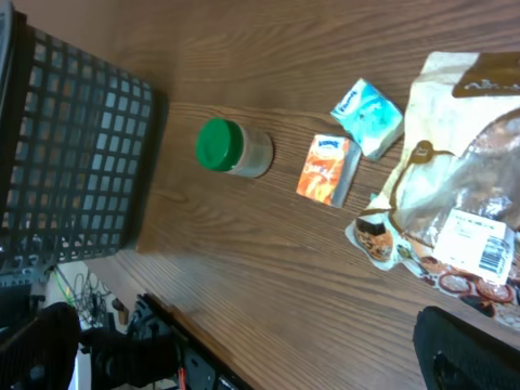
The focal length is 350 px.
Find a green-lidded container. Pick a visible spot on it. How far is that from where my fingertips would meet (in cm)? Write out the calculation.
Where the fingertips would meet: at (248, 322), depth ≈ 9.5 cm
Green-lidded container: at (234, 147), depth ≈ 42.5 cm
Ahead = object depth - fingertip depth = 42.5 - 9.5 = 33.0 cm
Right of the fingertips ≈ -1.8 cm
Down from the fingertips ≈ -8.9 cm
Total distance = √(ahead² + right² + down²) = √(33.0² + (-1.8)² + (-8.9)²) = 34.2 cm
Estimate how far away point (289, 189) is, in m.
0.455
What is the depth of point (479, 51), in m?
0.319
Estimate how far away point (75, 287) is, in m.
3.079
